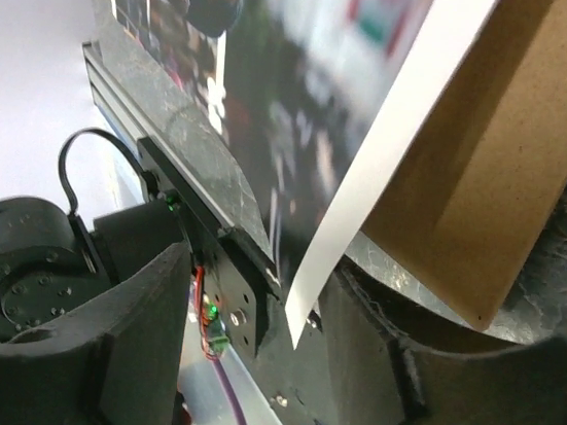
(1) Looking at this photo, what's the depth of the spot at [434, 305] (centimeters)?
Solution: 14 cm
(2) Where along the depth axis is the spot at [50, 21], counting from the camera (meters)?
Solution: 0.47 m
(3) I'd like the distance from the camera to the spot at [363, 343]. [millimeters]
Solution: 86 mm
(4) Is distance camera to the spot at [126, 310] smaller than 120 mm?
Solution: yes
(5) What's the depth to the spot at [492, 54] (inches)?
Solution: 4 in
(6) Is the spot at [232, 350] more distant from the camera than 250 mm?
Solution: yes
